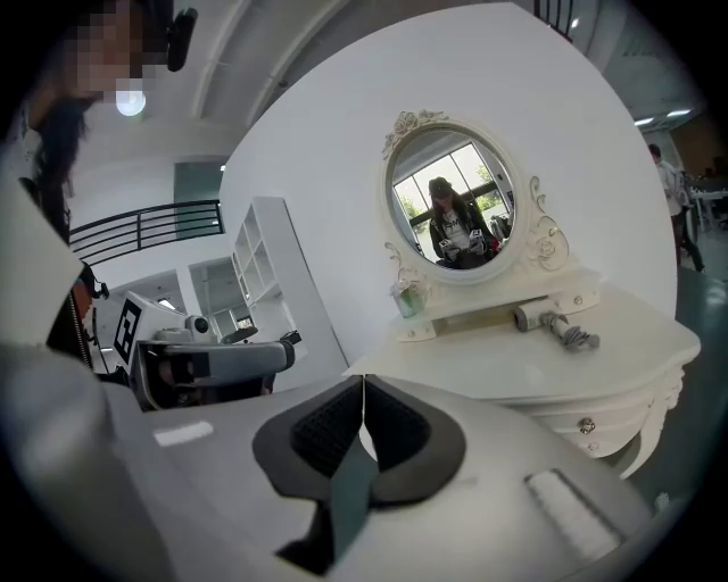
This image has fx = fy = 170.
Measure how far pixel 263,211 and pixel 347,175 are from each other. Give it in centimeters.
69.3 centimeters

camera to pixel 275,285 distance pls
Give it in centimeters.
110.7 centimeters

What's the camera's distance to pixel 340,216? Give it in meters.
0.879 meters

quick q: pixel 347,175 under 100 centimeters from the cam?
Yes

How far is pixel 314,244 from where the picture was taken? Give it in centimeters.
108.3 centimeters

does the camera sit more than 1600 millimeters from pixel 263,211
No

